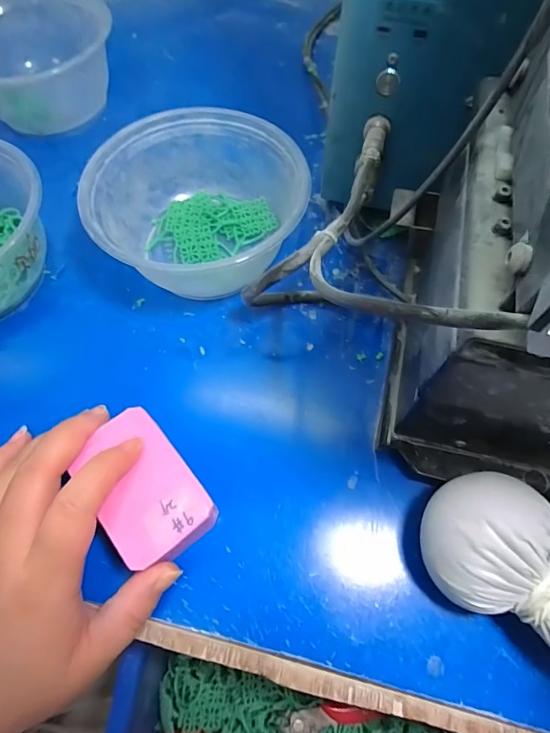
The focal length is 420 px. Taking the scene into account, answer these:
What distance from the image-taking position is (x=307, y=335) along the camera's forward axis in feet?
0.903

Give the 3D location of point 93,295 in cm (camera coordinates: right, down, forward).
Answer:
(-12.5, -4.9, 29.2)

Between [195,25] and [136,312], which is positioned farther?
[195,25]

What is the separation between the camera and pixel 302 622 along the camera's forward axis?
203 millimetres

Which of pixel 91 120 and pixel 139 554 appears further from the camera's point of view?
pixel 91 120

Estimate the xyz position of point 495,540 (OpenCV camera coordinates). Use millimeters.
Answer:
(91, 72, 174)

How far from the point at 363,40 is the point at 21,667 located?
1.064 feet

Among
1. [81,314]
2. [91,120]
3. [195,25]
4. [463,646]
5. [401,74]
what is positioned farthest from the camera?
[195,25]

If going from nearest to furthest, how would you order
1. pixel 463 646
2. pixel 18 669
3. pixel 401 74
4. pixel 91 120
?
pixel 18 669 → pixel 463 646 → pixel 401 74 → pixel 91 120

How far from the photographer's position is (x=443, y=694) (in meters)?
0.191

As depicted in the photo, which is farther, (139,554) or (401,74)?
(401,74)

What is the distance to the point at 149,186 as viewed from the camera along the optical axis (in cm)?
30.1

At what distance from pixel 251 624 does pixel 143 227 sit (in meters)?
0.260

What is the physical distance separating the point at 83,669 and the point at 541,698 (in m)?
0.202

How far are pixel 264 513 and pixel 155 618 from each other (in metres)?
0.071

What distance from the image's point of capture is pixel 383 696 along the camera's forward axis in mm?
194

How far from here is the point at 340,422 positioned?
0.814 ft

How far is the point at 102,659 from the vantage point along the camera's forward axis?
0.603ft

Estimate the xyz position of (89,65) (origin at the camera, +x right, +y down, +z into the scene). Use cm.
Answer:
(-15.7, -25.5, 35.8)

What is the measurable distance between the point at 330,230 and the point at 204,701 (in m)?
0.315

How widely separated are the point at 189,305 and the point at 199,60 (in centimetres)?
28.0

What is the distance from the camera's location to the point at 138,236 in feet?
0.982

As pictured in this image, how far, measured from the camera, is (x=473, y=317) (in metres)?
0.121
